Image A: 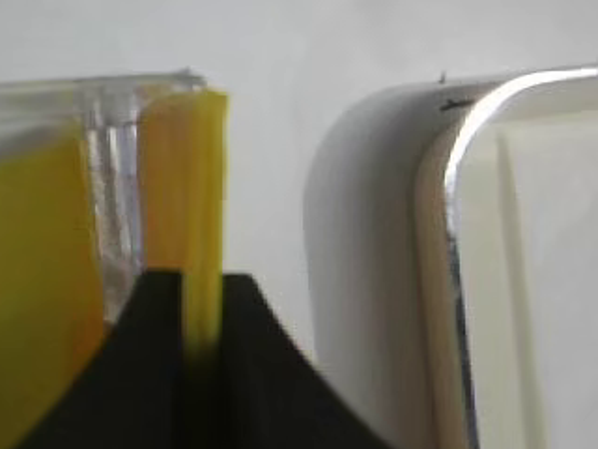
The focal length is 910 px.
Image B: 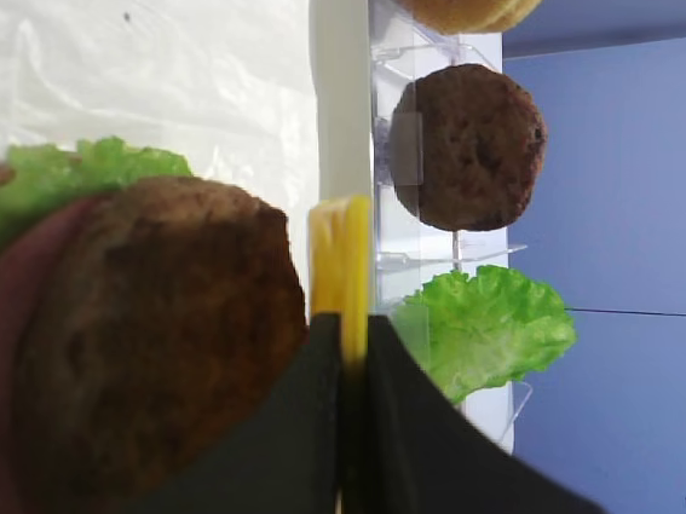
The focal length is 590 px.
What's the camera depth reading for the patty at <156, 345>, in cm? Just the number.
13.0
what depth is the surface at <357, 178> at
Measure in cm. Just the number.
27.2
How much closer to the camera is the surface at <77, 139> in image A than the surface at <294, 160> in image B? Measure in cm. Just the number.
6.3
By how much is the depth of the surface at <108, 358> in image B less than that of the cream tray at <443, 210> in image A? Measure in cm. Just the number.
9.6
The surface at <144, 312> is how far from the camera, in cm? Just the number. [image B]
12.5
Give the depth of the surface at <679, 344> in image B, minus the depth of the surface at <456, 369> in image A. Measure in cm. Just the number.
66.5
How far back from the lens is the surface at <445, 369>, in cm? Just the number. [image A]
22.5
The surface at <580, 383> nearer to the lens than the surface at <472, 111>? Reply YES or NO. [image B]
NO
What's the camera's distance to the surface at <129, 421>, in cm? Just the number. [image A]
8.2
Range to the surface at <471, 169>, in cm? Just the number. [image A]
23.1
